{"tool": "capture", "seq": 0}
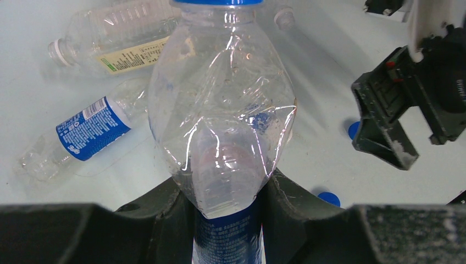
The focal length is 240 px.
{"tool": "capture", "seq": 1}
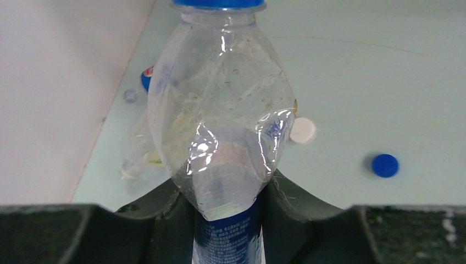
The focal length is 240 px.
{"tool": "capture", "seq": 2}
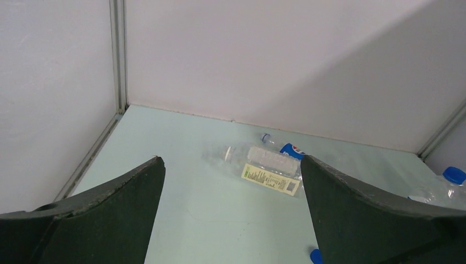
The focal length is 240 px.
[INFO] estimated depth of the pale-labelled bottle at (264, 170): 568 millimetres
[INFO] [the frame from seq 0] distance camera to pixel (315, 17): 405 millimetres
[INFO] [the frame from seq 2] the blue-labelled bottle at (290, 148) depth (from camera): 685 millimetres
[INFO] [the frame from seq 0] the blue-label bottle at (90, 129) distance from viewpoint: 307 millimetres
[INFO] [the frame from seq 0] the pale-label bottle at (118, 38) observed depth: 325 millimetres
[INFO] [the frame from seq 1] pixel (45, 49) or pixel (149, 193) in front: pixel (149, 193)
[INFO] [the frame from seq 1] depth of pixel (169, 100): 83 millimetres
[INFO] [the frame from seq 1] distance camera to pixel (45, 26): 482 millimetres
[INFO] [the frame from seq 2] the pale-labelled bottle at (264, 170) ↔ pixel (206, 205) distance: 158 millimetres
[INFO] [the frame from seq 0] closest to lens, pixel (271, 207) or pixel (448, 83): pixel (271, 207)
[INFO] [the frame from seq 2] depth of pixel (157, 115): 765 millimetres
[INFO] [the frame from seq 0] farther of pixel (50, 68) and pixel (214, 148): pixel (50, 68)
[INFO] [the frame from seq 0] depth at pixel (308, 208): 70 millimetres
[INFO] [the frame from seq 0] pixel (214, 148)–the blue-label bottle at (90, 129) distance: 288 millimetres
